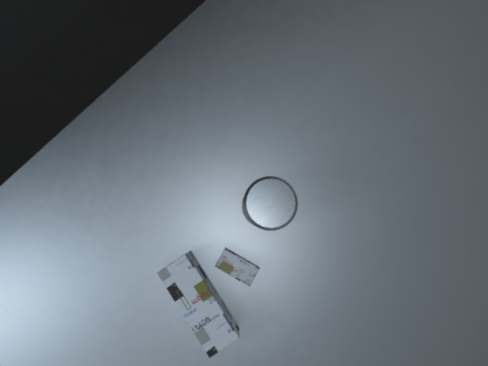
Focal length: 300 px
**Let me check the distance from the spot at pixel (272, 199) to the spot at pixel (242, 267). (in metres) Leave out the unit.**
0.14

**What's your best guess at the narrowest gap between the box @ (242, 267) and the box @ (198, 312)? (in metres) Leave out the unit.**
0.02

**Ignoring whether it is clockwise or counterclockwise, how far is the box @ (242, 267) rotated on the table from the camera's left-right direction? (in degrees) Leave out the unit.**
30

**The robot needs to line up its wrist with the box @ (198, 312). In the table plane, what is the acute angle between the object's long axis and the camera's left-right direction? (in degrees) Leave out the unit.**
57

